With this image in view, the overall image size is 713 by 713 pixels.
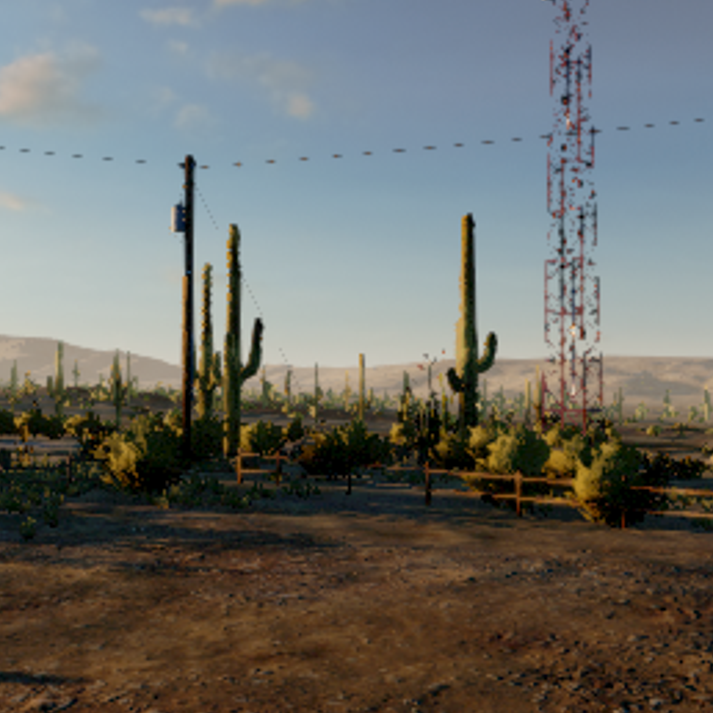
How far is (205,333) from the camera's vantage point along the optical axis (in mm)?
45056

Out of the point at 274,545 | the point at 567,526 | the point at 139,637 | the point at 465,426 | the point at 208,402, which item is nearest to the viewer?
the point at 139,637

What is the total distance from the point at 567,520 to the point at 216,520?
7410 mm

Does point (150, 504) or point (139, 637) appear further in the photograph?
point (150, 504)

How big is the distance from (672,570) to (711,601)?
2.33m

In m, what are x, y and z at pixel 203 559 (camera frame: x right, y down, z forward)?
(-2.13, 2.92, 12.54)

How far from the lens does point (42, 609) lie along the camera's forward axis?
30.9ft

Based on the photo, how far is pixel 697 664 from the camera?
671cm

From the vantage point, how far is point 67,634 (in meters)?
8.25

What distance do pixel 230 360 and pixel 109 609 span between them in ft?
79.1

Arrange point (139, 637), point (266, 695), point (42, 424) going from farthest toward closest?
point (42, 424) > point (139, 637) > point (266, 695)

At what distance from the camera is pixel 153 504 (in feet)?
62.5

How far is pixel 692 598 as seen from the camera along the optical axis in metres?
9.28

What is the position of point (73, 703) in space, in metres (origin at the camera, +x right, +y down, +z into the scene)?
(-1.92, 2.41, 6.14)

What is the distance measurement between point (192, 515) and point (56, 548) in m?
4.56

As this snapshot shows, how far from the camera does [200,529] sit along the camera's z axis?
15.9 meters

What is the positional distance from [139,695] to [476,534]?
34.4 ft

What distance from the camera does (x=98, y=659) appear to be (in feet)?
24.0

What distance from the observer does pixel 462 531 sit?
53.4 ft

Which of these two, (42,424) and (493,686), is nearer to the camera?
(493,686)

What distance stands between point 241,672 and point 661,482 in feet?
76.5

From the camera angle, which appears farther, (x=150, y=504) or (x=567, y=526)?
(x=150, y=504)

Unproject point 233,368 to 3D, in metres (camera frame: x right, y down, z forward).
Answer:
(-4.54, 0.63, 33.64)
